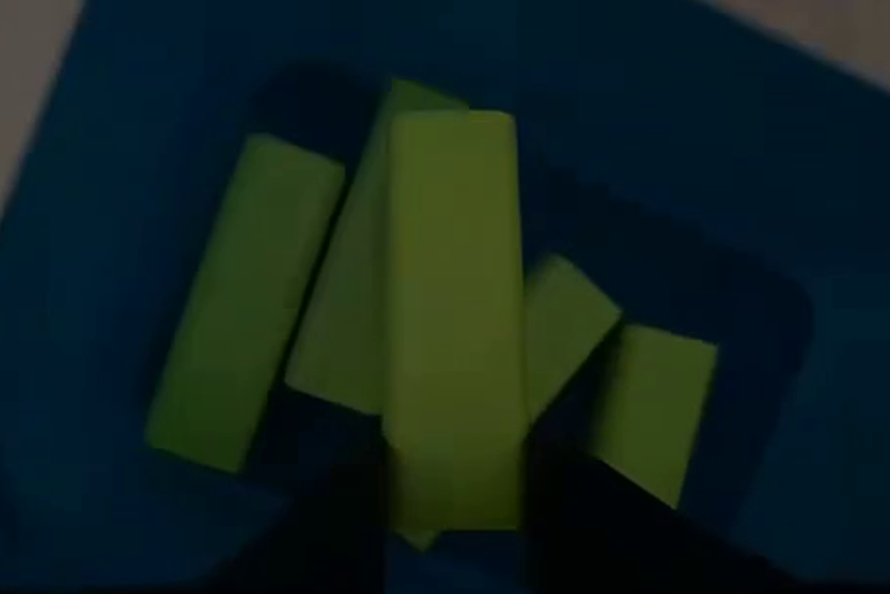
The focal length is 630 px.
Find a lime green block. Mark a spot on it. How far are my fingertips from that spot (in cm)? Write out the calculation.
Where the fingertips would meet: at (454, 463), depth ≈ 11.0 cm
Lime green block: at (247, 296), depth ≈ 13.6 cm
Ahead = object depth − fingertip depth = 13.6 − 11.0 = 2.6 cm
Right of the fingertips ≈ -4.2 cm
Down from the fingertips ≈ -3.1 cm
Straight-line distance = √(ahead² + right² + down²) = √(2.6² + (-4.2)² + (-3.1)²) = 5.8 cm
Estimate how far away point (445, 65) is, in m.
0.166
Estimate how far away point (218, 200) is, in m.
0.161
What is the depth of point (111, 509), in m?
0.160
